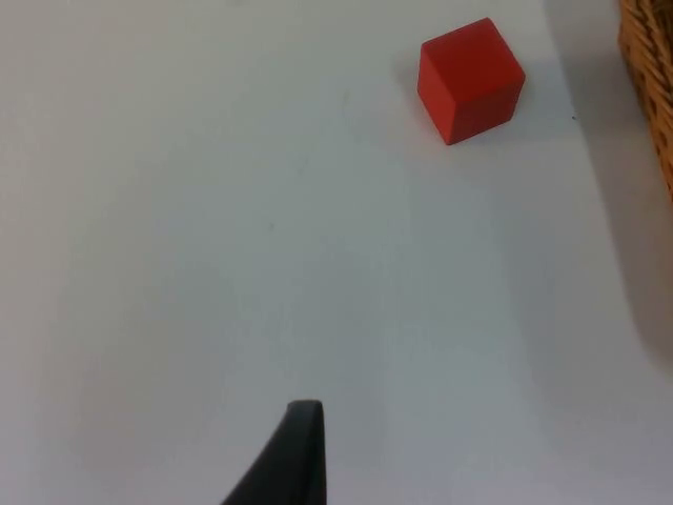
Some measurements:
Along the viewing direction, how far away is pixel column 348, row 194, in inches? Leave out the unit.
16.5
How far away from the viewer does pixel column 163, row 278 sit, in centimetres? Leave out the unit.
40.6
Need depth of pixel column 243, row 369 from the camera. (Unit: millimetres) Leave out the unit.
382
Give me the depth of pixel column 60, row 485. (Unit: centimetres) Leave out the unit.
36.3
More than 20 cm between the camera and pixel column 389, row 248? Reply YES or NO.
YES
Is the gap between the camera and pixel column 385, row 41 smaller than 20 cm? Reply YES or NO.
NO
